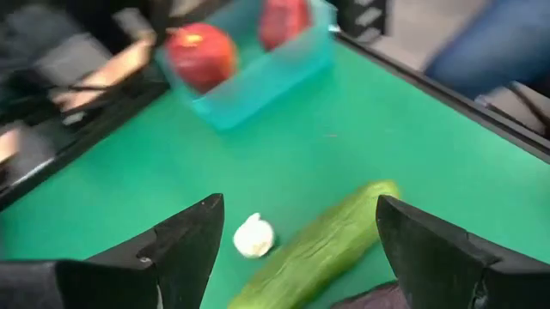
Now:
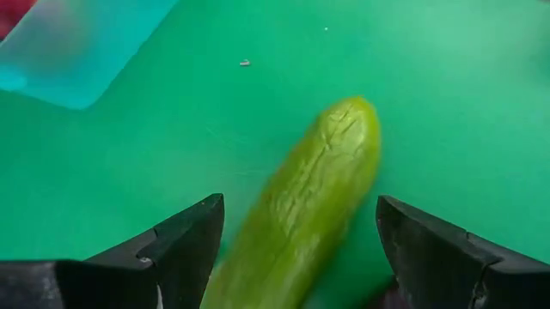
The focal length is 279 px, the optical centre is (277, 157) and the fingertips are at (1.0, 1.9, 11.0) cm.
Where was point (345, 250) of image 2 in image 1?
[354, 269]
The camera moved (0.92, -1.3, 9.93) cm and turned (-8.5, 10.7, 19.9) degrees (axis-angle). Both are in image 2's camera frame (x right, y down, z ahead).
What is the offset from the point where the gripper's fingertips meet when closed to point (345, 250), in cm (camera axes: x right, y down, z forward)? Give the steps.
In image 1: (354, 269)
Lens distortion: small
With the camera's turn undone = (354, 269) rotated by (8.5, -10.7, -19.9) degrees = (323, 199)
Disparity in y = 199 - 250 = -51 px
Pixels from centre = 199 - 157 = 42 px
Depth = (focal length * move down - pixels from centre * move ahead) / disparity = (279 * (-1.3) - 42 * 9.93) / (-51) = (-362.7 - 417.06) / (-51) = -779.76 / (-51) = 15.3 cm
Right of the camera = (x - centre x) * depth / focal length = (345 - 277) * 15.3 / 279 = 3.7 cm
Down from the camera = (y - centre y) * depth / focal length = (250 - 157) * 15.3 / 279 = 5.1 cm
From the fingertips = (right, down, depth) - fingertips = (3.7, 5.1, 15.3) - (1.0, 1.9, 11.0) = (2.7, 3.2, 4.3) cm
Between the fingers? no
